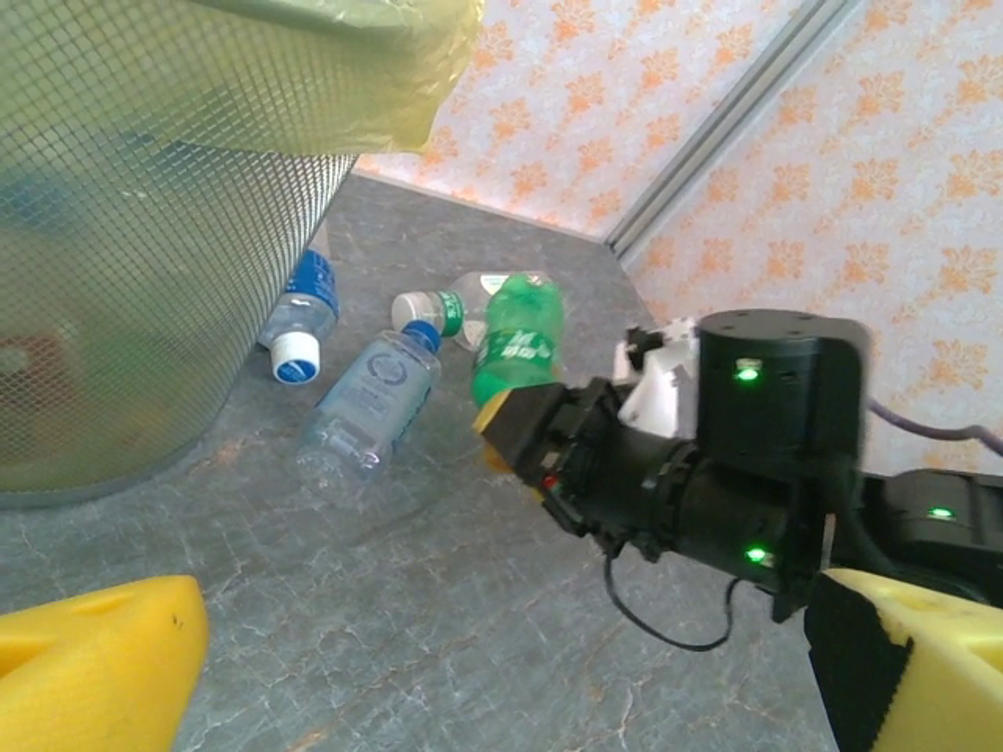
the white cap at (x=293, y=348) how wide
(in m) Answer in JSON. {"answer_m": 0.029}
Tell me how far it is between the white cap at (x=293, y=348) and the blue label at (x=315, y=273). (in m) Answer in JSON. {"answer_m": 0.058}
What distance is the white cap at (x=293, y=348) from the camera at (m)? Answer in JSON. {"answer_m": 0.398}
